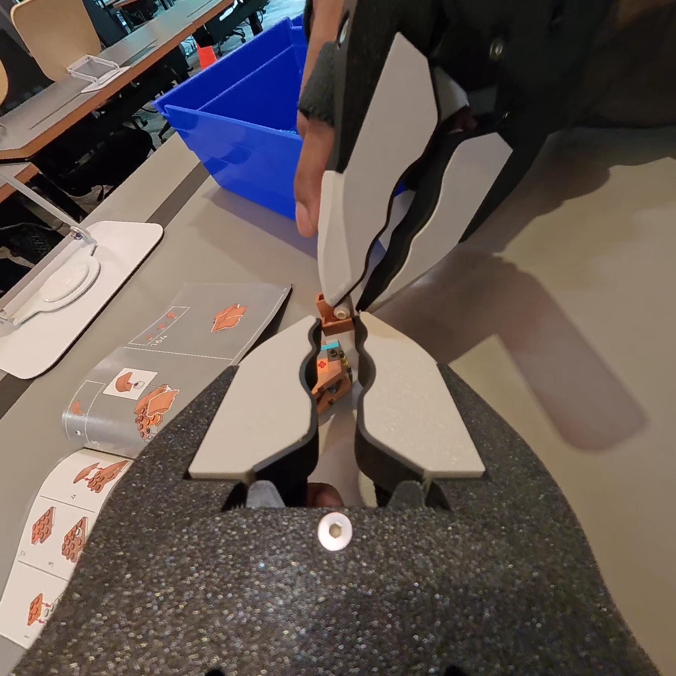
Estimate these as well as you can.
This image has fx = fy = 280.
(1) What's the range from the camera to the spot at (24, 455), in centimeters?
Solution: 23.9
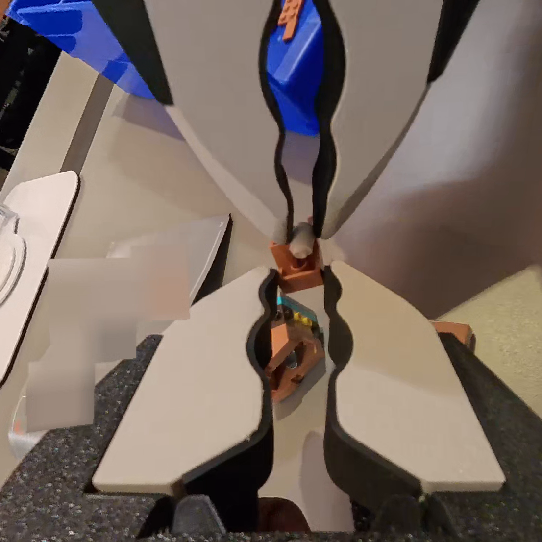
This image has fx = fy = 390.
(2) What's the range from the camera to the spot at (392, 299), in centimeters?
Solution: 10.4
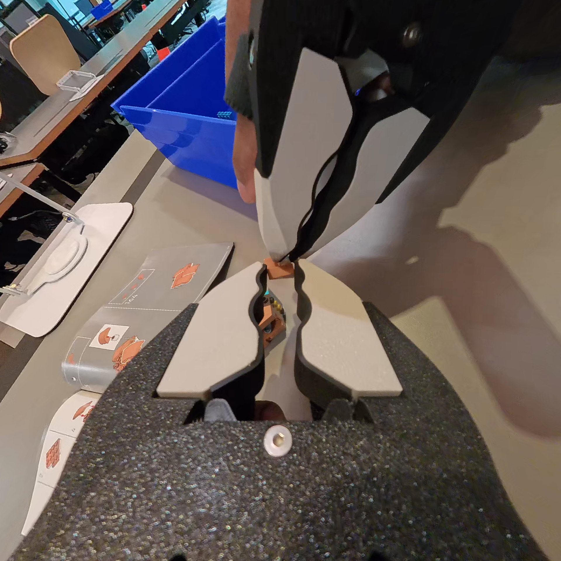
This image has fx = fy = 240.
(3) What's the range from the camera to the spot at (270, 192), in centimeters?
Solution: 10.0
